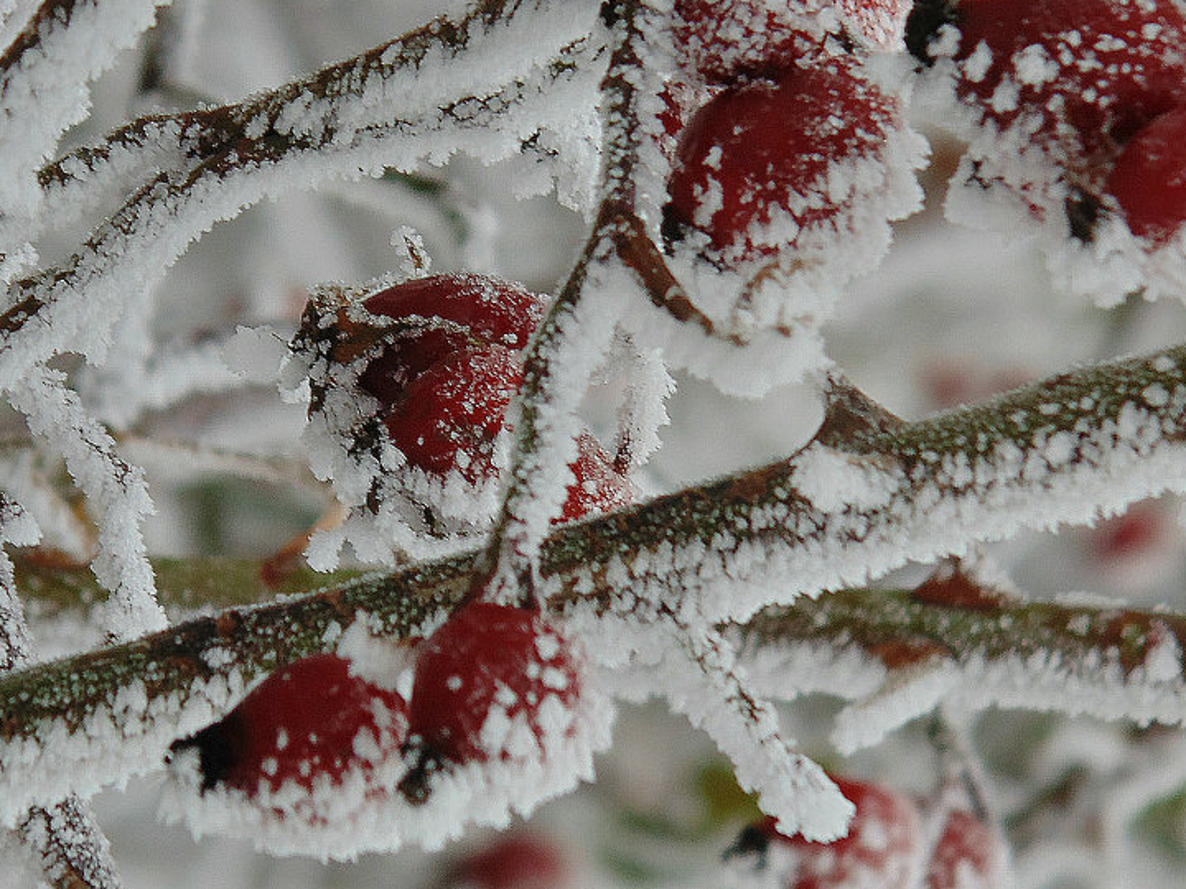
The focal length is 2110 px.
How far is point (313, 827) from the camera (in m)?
0.112
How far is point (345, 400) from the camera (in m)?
0.144
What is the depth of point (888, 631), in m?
0.152
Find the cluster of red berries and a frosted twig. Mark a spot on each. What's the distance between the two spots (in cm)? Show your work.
Cluster of red berries: pixel (409, 740), depth: about 10.7 cm
Frosted twig: pixel (631, 153), depth: about 11.2 cm
Difference across the image: about 3.2 cm
Depth difference = 11.2 - 10.7 = 0.5 cm
Straight-line distance = sqrt(difference across the image^2 + depth difference^2) = sqrt(3.2^2 + 0.5^2) = 3.2 cm
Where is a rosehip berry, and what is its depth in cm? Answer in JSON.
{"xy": [1079, 58], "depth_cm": 12.2}
